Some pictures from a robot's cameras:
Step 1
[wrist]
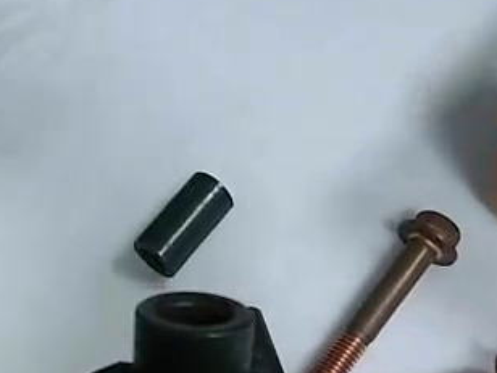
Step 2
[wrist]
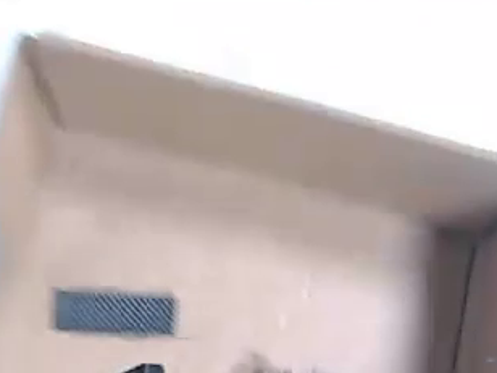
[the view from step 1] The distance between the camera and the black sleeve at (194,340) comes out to 12 cm.
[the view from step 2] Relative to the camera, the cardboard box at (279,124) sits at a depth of 27 cm.
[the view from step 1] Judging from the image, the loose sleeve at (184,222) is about 4 cm long.
